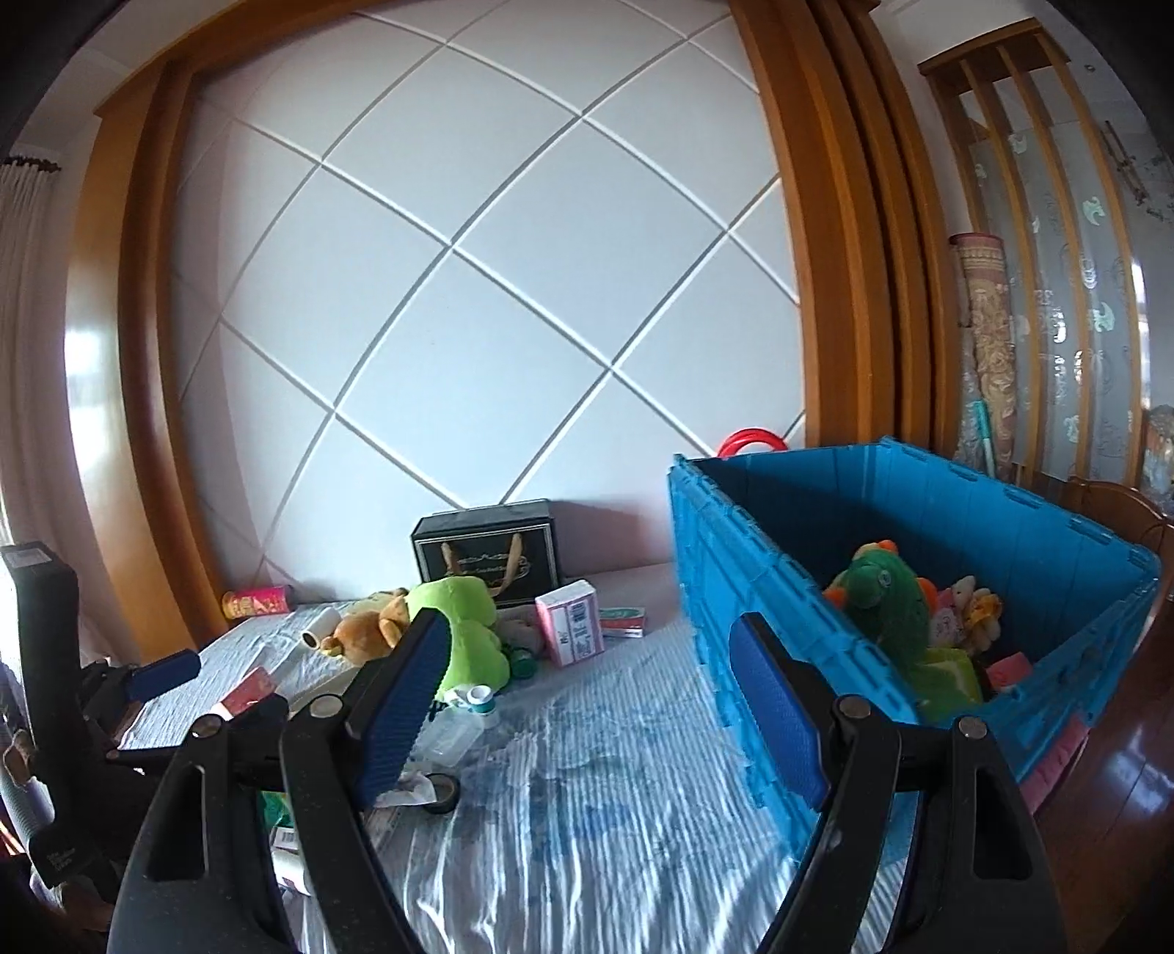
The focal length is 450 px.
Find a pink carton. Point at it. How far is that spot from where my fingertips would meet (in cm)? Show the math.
Where the fingertips would meet: at (589, 621), depth: about 12.9 cm
Pink carton: at (569, 614), depth: about 67.2 cm
Forward = object depth - fingertip depth = 67.2 - 12.9 = 54.3 cm
Right of the fingertips: about -2.7 cm
Down from the fingertips: about 14.3 cm
Distance = sqrt(forward^2 + right^2 + down^2) = sqrt(54.3^2 + (-2.7)^2 + 14.3^2) = 56.2 cm
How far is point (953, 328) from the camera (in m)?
0.82
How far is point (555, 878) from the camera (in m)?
0.33
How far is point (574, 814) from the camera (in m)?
0.42
